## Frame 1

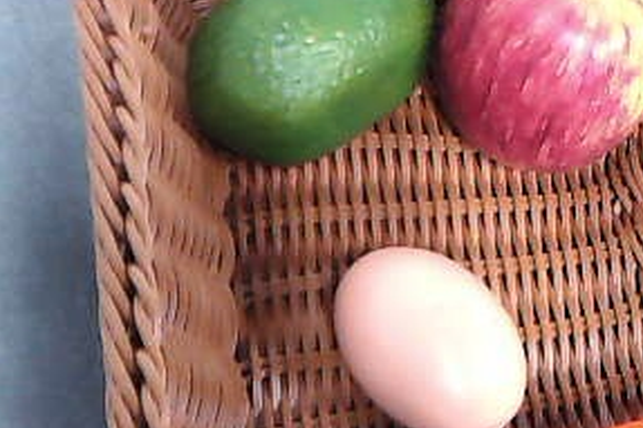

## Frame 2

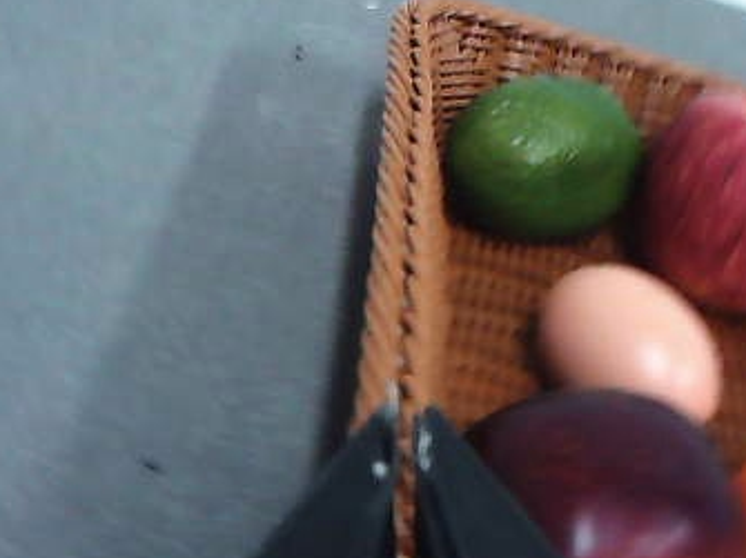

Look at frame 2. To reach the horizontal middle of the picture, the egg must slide left.
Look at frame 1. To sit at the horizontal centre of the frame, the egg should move left.
